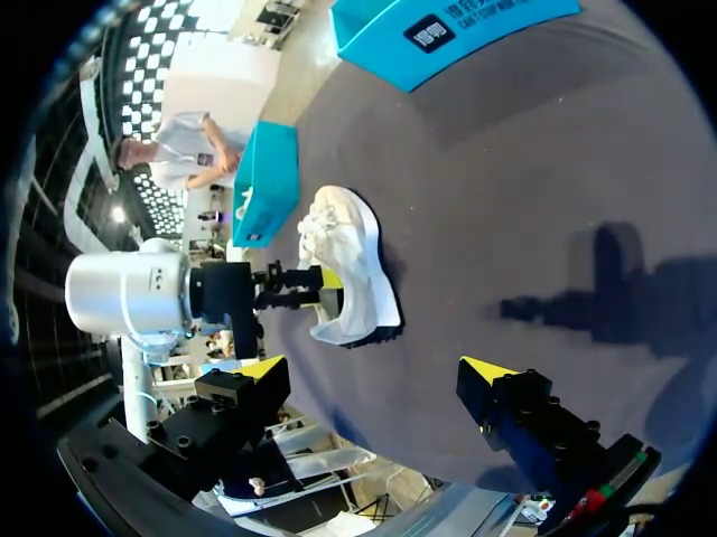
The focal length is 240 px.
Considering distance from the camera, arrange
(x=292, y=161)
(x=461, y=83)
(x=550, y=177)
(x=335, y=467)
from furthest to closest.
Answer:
(x=335, y=467), (x=292, y=161), (x=461, y=83), (x=550, y=177)

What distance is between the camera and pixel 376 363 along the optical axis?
39.3cm

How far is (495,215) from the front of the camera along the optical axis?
0.759 ft

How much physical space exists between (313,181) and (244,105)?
20.123ft

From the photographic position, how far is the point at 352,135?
41.6 cm

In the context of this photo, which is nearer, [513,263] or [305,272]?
[513,263]

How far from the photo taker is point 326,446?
221.6 cm

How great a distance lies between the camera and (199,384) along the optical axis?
0.202ft

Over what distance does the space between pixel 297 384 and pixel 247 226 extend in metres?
0.54

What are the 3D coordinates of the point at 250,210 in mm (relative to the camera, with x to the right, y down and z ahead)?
(-341, -177, 569)

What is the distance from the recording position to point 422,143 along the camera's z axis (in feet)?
0.97

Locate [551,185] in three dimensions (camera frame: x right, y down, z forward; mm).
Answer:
(182, -92, 178)

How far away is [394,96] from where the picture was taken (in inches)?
12.79

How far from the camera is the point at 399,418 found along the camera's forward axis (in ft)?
1.17

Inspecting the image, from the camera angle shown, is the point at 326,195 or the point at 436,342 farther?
the point at 326,195

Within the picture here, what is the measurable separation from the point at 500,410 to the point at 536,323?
190mm

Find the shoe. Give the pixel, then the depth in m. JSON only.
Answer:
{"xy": [348, 269], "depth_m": 0.316}

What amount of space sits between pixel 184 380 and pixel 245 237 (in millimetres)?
6764
